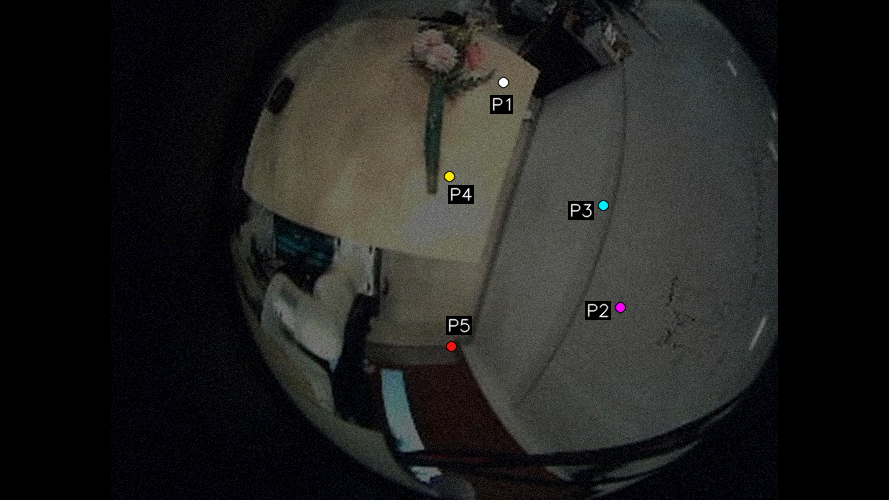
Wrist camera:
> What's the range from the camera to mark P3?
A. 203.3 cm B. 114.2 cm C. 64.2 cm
C.
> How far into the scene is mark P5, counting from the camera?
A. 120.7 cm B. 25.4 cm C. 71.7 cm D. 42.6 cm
A.
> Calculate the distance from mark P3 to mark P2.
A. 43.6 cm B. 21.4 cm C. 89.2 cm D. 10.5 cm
A.
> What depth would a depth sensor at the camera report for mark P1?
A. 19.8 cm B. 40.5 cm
B.
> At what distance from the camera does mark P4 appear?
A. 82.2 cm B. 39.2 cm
B.
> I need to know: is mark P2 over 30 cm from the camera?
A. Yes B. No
A.
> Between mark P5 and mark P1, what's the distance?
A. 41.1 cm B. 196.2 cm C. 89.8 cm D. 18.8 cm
B.
